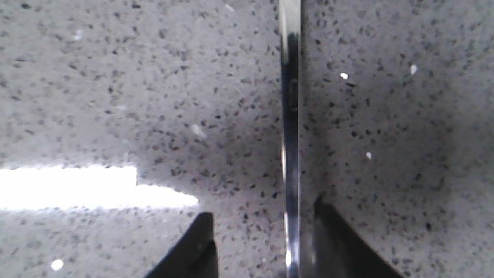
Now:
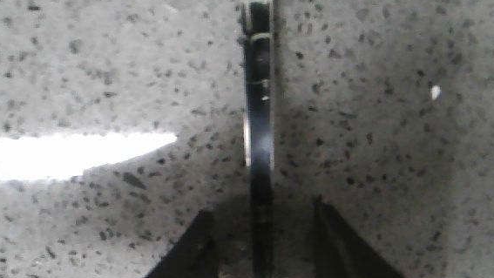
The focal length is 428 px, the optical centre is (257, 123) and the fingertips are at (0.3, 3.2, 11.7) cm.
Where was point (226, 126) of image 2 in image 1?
[265, 92]
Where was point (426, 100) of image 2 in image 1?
[407, 75]
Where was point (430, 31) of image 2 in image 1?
[408, 27]
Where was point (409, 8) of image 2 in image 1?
[393, 10]
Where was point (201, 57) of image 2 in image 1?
[249, 42]
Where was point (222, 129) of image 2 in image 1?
[262, 94]
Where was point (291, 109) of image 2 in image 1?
[311, 80]
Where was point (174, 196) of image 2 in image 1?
[226, 143]
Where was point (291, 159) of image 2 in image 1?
[311, 117]
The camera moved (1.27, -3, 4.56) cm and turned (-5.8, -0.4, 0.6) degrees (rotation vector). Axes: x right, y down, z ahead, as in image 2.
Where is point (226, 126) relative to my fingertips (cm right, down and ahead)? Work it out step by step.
Match in image 1: (265, 92)
Lens distortion: small
Without the rotation = (265, 92) rotated by (5.8, 0.4, -0.6) degrees = (268, 48)
Disparity in y = 48 − 126 = -78 px
Pixels from centre = 48 − 123 = -75 px
Depth = (focal length × move down − pixels from centre × move ahead) ÷ disparity = (428 × (-3) − (-75) × 4.56) ÷ (-78) = (-1284 − (-342)) ÷ (-78) = -942 ÷ (-78) = 12.1 cm
Right of the camera = (x − centre x) × depth ÷ focal length = (226 − 257) × 12.1 ÷ 428 = -0.9 cm
Down from the camera = (y − centre y) × depth ÷ focal length = (126 − 123) × 12.1 ÷ 428 = 0.1 cm
Offset = (right, down, depth) − fingertips = (-0.9, 0.1, 12.1) − (0.3, 3.2, 11.7) = (-1.2, -3.1, 0.4) cm
Between the fingers? no
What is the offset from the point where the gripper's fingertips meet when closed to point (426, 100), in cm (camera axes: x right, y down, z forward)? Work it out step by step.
Match in image 1: (407, 75)
Lens distortion: small
Without the rotation = (407, 75) rotated by (5.8, 0.4, -0.6) degrees = (412, 29)
Disparity in y = 29 − 100 = -71 px
Pixels from centre = 29 − 123 = -94 px
Depth = (focal length × move down − pixels from centre × move ahead) ÷ disparity = (428 × (-3) − (-94) × 4.56) ÷ (-71) = (-1284 − (-428.64)) ÷ (-71) = -855.36 ÷ (-71) = 12.0 cm
Right of the camera = (x − centre x) × depth ÷ focal length = (426 − 257) × 12.0 ÷ 428 = 4.7 cm
Down from the camera = (y − centre y) × depth ÷ focal length = (100 − 123) × 12.0 ÷ 428 = -0.6 cm
Offset = (right, down, depth) − fingertips = (4.7, -0.6, 12.0) − (0.3, 3.2, 11.7) = (4.4, -3.8, 0.3) cm
Between the fingers? no
